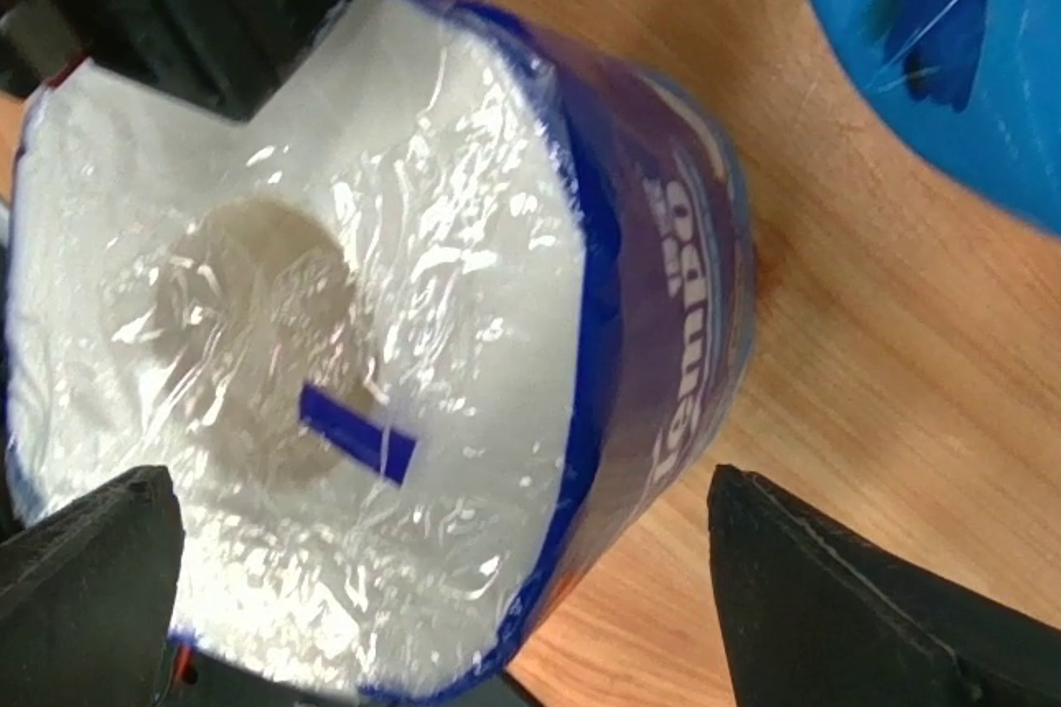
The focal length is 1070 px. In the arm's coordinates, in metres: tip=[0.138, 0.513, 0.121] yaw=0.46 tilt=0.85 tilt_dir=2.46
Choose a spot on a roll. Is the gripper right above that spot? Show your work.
Roll: at (394, 407)
Going straight down, the gripper lands at: (438, 499)
Offset right in the picture ≈ -0.002 m
Offset up in the picture ≈ 0.014 m
Picture right, in the arm's axes = (cos(yaw), sin(yaw)) = (cos(0.46), sin(0.46)) = (0.896, 0.444)
Picture up, in the arm's axes = (-sin(yaw), cos(yaw)) = (-0.444, 0.896)
Move = offset right × picture right + offset up × picture up = -0.002 × (0.896, 0.444) + 0.014 × (-0.444, 0.896) = (-0.008, 0.012) m
Goal = tip + move = (0.138, 0.513) + (-0.008, 0.012) = (0.130, 0.525) m
Distance to move = √((-0.008)² + 0.012²) = 0.014 m
Lined up (within 0.02 m)? 0.014 < 0.02, so yes
